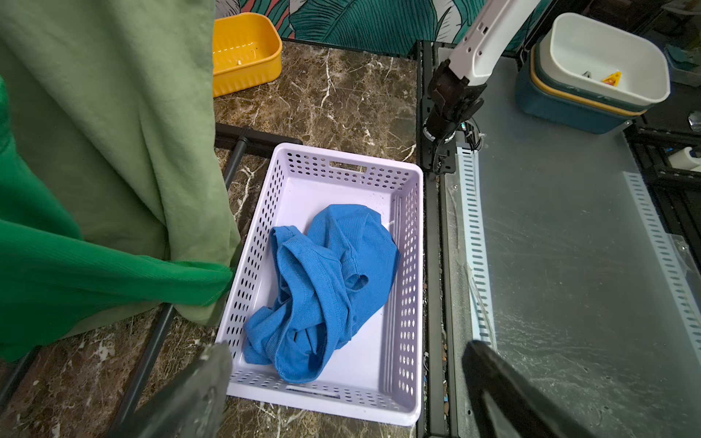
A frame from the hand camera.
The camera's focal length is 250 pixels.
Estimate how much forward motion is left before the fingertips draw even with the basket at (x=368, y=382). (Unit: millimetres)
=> 156 millimeters
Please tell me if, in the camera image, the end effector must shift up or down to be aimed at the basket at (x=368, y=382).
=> down
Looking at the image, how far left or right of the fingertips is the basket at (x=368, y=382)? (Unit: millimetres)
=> right: 36 millimeters
